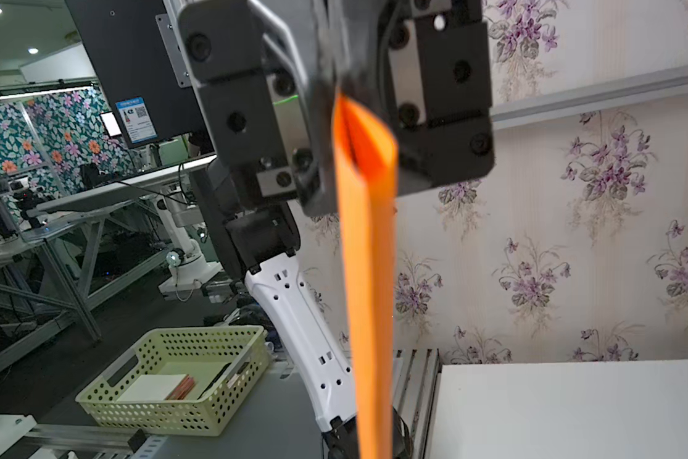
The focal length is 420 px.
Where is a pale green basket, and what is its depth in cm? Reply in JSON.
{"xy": [160, 354], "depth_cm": 92.8}
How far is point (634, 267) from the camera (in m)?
0.66
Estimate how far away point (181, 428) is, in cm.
73.1
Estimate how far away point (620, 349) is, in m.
0.73
